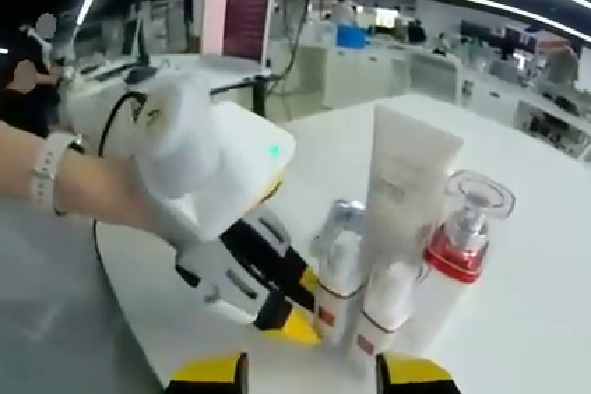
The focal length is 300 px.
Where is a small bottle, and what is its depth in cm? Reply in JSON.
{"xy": [338, 266], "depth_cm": 17.3}
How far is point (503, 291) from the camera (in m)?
0.291
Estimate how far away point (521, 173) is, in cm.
55.2
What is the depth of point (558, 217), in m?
0.422
